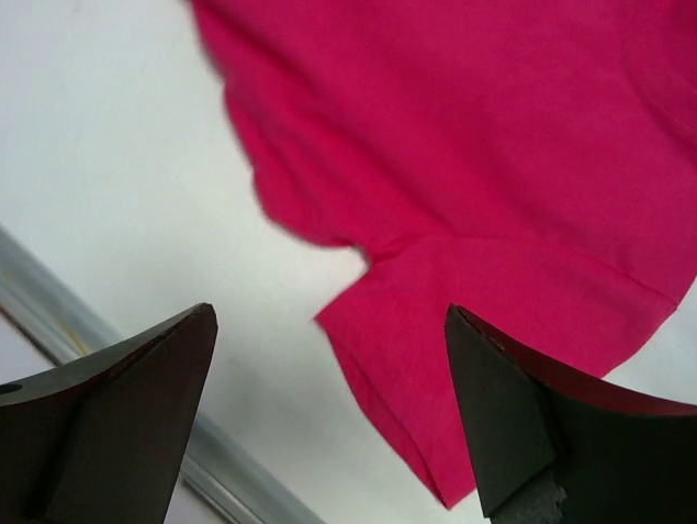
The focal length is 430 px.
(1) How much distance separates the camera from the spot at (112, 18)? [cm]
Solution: approximately 26.7 centimetres
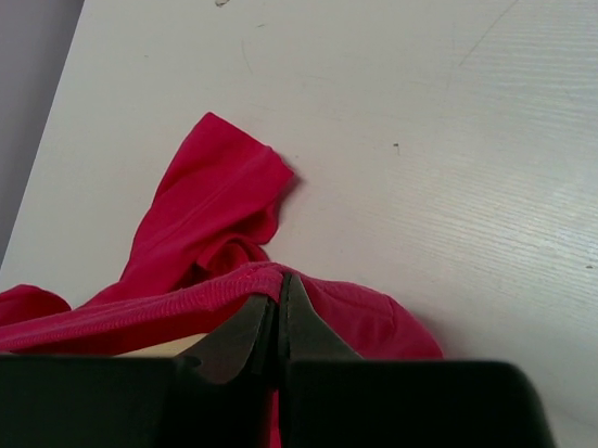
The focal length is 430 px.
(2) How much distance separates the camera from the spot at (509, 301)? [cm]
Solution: approximately 27.3 centimetres
